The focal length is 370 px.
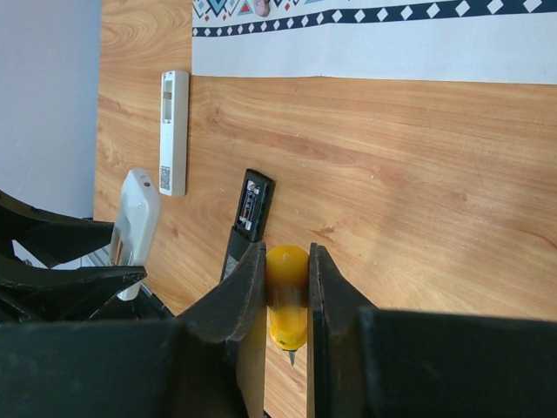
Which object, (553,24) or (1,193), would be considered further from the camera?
(1,193)

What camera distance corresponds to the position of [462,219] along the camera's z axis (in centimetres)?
22.1

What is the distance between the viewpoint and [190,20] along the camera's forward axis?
442 mm

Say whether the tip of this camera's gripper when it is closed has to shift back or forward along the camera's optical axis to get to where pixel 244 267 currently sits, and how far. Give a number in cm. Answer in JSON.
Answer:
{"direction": "back", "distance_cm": 3.7}

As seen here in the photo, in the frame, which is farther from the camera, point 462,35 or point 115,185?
point 115,185

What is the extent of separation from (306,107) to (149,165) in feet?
1.057

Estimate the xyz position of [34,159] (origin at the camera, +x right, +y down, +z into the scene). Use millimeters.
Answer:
(-465, -94, 715)

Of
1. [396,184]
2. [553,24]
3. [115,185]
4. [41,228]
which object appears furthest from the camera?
[115,185]

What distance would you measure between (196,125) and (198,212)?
102 millimetres

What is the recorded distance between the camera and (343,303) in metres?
0.085

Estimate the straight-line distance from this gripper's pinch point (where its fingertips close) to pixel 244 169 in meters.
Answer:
0.240

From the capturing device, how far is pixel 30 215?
29.4cm

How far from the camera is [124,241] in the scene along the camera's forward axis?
1.048ft

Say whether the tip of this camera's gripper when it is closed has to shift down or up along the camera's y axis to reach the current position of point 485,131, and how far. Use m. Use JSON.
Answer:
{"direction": "up", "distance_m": 0.062}

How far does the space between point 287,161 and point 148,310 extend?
13.06 inches

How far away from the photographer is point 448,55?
22.0 cm

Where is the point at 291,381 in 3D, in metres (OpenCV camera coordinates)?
(0.012, 0.160, 0.345)

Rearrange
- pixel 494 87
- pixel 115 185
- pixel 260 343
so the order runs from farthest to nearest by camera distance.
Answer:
pixel 115 185, pixel 494 87, pixel 260 343

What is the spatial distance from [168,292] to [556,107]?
481 mm

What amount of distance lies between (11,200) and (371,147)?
0.275m

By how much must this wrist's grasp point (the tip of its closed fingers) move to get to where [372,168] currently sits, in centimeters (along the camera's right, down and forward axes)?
(7.1, -4.6, 11.7)

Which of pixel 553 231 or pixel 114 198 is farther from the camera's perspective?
pixel 114 198

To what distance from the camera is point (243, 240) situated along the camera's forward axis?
364 mm

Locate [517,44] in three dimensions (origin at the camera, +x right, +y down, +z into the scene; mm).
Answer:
(127, -87, 193)

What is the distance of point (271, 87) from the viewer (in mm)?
341

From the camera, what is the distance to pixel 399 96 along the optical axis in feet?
0.812

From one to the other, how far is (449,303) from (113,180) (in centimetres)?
59.8
